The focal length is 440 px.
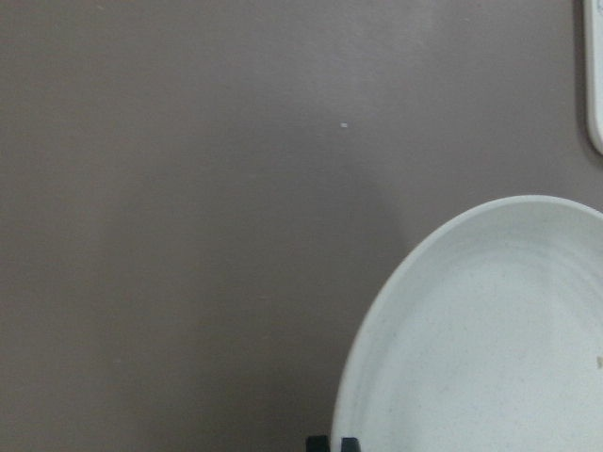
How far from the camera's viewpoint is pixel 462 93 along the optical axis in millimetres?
344

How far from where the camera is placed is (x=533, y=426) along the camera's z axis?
0.21 meters

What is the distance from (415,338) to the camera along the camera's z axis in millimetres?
195

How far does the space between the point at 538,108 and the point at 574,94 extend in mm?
56

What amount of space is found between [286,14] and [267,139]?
3.48 inches

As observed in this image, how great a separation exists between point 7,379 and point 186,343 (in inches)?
3.18

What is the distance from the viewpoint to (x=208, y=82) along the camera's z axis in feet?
0.84

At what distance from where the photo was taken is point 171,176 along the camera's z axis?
0.24 meters

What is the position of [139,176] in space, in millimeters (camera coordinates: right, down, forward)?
(-86, -28, 234)

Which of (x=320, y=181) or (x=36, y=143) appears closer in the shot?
(x=36, y=143)

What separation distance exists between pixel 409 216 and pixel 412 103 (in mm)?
85

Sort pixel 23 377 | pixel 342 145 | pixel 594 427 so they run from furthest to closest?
pixel 342 145, pixel 594 427, pixel 23 377

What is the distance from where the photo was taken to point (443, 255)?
0.20m

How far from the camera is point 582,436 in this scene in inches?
8.70

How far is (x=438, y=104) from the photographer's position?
1.089 feet

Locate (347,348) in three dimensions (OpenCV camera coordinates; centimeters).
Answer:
(2.8, 7.5, 27.2)

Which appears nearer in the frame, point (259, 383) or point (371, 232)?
point (259, 383)

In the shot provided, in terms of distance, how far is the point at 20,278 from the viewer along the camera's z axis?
0.672 ft

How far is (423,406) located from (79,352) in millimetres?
163

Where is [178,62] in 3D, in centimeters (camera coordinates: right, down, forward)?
(-7.1, -9.5, 25.1)

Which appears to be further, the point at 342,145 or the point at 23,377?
the point at 342,145

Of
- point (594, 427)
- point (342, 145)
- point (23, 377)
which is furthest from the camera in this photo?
point (342, 145)

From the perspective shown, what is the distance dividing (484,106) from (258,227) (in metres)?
0.22
